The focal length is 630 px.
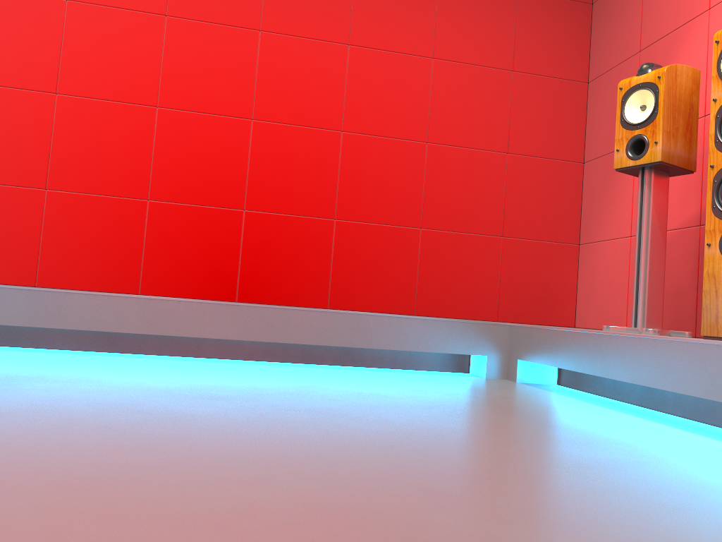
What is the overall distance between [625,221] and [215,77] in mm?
2340

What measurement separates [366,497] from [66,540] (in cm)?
39

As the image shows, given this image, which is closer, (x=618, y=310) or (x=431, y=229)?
(x=618, y=310)

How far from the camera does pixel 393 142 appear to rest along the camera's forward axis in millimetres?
3574

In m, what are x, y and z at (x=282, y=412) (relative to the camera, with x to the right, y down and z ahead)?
(-0.19, 0.34, 1.52)

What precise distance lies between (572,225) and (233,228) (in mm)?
2007

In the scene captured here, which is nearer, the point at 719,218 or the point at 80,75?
the point at 719,218

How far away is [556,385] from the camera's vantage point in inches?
106

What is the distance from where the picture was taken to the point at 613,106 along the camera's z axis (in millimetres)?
3554

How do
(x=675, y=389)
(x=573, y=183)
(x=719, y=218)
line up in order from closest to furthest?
(x=675, y=389) → (x=719, y=218) → (x=573, y=183)

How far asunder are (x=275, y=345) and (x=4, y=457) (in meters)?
1.86

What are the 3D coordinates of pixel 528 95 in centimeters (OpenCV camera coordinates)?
(101, -105, 375)

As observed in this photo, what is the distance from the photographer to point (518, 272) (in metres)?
3.69

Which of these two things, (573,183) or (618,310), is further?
(573,183)

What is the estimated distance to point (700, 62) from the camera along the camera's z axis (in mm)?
2889

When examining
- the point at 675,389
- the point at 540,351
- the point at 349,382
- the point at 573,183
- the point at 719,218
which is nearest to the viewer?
the point at 675,389

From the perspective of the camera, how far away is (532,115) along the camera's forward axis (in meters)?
3.75

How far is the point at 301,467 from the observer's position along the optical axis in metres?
1.02

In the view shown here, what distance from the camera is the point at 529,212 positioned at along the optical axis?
12.2ft

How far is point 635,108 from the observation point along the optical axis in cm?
245

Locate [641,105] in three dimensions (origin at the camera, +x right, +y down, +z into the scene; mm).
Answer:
(1092, -644, 2436)

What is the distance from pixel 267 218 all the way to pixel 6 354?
1.49 meters

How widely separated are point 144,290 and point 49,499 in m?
2.61
